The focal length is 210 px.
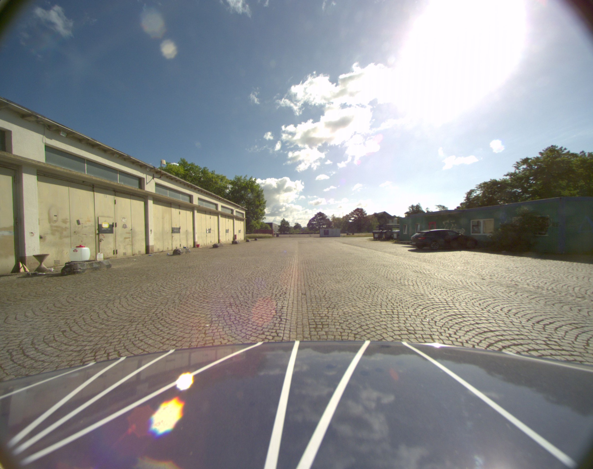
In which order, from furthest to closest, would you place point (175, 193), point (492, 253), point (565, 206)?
point (175, 193), point (492, 253), point (565, 206)

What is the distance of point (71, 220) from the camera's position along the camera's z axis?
29.2 feet

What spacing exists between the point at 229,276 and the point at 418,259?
1009 cm

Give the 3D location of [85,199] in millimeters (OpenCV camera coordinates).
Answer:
(-9680, -1699, 9513)

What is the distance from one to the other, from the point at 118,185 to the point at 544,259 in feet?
71.9

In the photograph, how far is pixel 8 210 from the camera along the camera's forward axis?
698 centimetres

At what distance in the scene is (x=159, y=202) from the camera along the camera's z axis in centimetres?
1447

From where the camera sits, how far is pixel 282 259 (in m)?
12.2

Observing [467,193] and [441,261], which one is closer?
[441,261]

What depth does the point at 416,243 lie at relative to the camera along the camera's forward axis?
49.5ft

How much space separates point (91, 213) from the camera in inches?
385

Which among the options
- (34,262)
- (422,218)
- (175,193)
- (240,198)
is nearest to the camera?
(34,262)

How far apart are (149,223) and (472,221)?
23.2m

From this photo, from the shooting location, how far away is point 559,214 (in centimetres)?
1092

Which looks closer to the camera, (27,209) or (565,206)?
(27,209)

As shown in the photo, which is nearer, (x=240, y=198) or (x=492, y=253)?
(x=492, y=253)

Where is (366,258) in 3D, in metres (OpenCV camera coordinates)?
(3.93, 1.24, 11.94)

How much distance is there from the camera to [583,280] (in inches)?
252

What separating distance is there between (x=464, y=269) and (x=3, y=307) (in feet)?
45.4

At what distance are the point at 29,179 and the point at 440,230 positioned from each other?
85.4ft

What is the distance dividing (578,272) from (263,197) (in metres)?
39.7

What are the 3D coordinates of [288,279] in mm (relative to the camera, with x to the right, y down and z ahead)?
(-317, 1493, 7258)

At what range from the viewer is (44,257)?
7.93m
